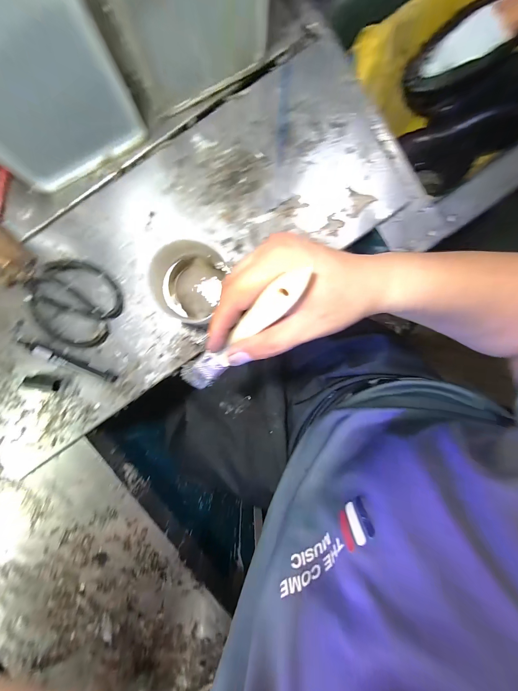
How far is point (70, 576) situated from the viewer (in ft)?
1.14

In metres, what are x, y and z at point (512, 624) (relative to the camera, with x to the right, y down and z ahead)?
(0.119, 0.131, 0.115)

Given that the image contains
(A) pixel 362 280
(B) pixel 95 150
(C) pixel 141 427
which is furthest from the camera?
(C) pixel 141 427

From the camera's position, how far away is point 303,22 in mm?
317

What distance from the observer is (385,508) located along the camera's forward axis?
0.678 feet

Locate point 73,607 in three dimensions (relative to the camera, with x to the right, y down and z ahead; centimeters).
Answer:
(-26.7, 37.8, 35.1)

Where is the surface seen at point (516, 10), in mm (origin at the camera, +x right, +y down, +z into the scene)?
(373, -485, 354)

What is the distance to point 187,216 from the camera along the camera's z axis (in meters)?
0.31

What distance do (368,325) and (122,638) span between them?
2.101 feet

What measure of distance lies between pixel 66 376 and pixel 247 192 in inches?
13.31

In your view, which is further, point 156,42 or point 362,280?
point 156,42

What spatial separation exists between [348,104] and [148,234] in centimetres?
31.2

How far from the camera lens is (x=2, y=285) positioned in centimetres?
30.1

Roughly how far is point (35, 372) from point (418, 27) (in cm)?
74.2

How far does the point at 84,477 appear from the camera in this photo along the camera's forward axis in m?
0.34

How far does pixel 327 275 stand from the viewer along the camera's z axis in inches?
5.98

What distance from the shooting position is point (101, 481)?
1.101 feet

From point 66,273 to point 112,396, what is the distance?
16.3 centimetres

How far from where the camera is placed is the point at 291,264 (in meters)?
0.15

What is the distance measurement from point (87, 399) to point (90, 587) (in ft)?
0.91

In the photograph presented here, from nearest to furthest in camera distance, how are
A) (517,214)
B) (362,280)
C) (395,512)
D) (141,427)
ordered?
(362,280) → (395,512) → (141,427) → (517,214)

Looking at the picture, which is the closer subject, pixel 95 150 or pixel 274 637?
pixel 274 637

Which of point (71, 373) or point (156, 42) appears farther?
point (71, 373)
